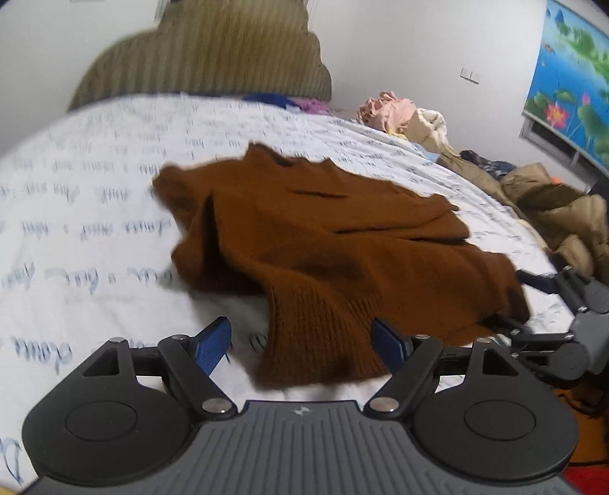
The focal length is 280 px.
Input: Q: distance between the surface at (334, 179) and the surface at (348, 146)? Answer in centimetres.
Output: Looks like 28.5 cm.
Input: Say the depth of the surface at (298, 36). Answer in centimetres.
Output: Somewhere near 150.3 cm.
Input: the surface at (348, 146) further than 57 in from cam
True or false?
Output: False.
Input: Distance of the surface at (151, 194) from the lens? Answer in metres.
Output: Somewhere near 0.272 m.
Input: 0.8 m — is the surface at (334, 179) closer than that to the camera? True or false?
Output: True.
